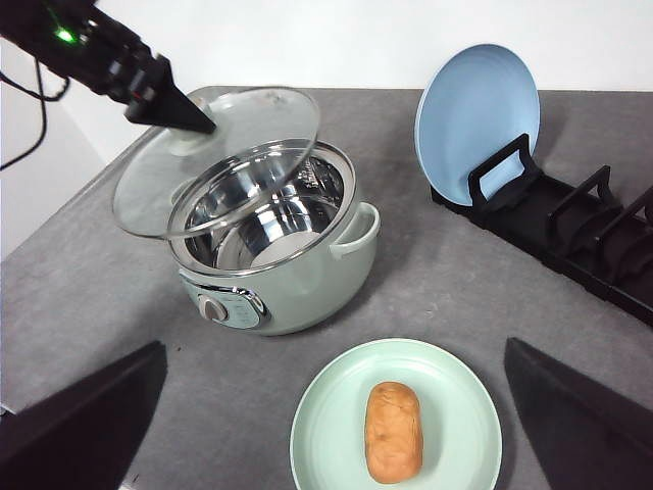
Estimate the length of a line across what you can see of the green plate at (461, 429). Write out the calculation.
Physical size ≈ 19.6 cm
Edges: (295, 414), (496, 414)
Size in the image = 496 - 295 = 201 px
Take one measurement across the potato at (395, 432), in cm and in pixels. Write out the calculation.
Physical size ≈ 5.0 cm
Edges: (365, 432), (421, 432)
Size in the image = 421 - 365 = 56 px
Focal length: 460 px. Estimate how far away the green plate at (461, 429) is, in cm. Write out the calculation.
Distance from the camera = focal length × physical size / size in the image = 460 × 19.6 / 201 = 44.9 cm
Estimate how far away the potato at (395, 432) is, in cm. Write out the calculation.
Distance from the camera = focal length × physical size / size in the image = 460 × 5.0 / 56 = 41.1 cm
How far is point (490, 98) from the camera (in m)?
0.610
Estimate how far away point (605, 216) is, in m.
0.548
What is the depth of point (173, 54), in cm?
112.9
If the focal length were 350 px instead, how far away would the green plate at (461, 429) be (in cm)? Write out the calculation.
Distance from the camera = focal length × physical size / size in the image = 350 × 19.6 / 201 = 34.1 cm
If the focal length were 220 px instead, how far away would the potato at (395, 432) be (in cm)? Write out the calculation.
Distance from the camera = focal length × physical size / size in the image = 220 × 5.0 / 56 = 19.6 cm
